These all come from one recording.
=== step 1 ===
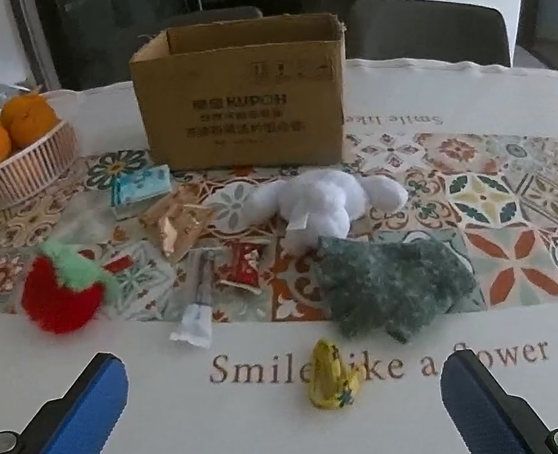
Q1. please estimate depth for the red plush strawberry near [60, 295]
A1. Close to 30.3 cm.

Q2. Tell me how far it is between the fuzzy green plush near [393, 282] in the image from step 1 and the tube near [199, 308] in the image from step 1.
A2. Best guess: 15.8 cm.

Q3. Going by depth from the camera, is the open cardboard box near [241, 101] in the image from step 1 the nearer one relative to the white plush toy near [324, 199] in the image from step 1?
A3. No.

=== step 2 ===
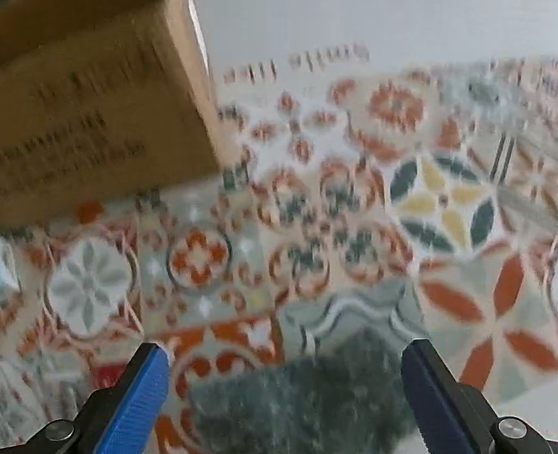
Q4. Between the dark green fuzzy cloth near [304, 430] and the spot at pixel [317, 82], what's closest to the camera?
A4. Going with the dark green fuzzy cloth near [304, 430].

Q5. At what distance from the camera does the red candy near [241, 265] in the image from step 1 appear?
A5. Roughly 35.1 cm from the viewpoint.

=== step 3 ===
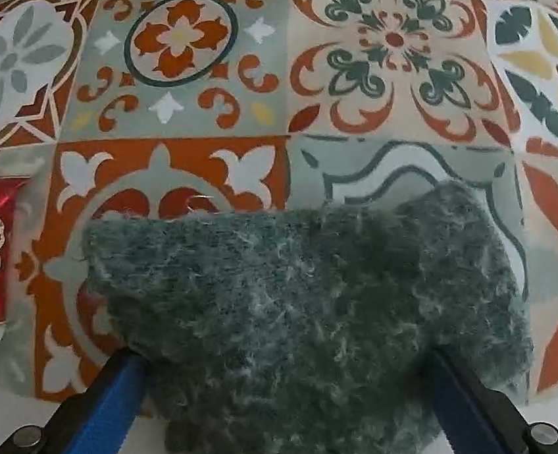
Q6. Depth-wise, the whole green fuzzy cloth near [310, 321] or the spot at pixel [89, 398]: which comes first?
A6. the spot at pixel [89, 398]

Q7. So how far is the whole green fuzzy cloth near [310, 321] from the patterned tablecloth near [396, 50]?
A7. Looks like 11.9 cm.

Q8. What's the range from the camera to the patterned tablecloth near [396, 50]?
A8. Approximately 15.6 cm.

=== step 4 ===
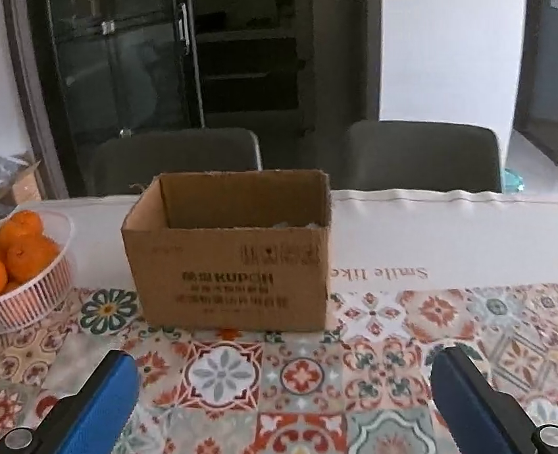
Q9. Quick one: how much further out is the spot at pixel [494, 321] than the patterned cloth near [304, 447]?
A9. My estimate is 12.1 cm.

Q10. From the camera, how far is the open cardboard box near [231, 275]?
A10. I'd say 44.7 cm.

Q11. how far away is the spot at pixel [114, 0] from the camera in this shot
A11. It's roughly 141.6 cm from the lens.

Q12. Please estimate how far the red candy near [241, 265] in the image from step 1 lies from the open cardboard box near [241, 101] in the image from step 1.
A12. roughly 18.6 cm

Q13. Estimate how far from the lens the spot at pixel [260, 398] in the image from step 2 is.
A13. 20.4 cm, roughly.

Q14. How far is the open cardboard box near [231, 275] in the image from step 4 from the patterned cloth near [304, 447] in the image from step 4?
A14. Looks like 20.1 cm.

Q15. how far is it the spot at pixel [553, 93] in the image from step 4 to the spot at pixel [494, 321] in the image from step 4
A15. It comes to 324.2 cm.

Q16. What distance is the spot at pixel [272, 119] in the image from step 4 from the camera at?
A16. I'd estimate 336.4 cm.

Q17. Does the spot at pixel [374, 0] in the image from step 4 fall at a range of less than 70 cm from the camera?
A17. No.

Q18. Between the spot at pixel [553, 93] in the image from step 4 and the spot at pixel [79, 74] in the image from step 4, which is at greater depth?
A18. My answer is the spot at pixel [553, 93] in the image from step 4.

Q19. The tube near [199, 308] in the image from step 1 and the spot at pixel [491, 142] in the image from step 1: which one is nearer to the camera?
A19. The closer one is the tube near [199, 308] in the image from step 1.

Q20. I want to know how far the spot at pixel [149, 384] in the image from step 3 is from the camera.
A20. It's about 11.1 cm away.

